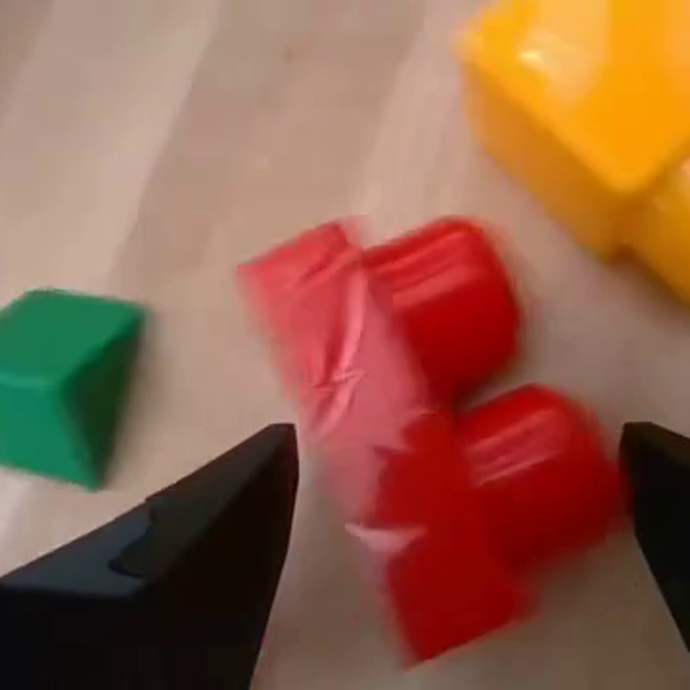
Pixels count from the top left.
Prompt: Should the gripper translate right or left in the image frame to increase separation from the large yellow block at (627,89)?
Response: Left.

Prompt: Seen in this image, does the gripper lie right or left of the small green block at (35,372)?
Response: Right.

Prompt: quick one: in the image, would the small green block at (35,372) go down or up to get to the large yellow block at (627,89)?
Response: Up.

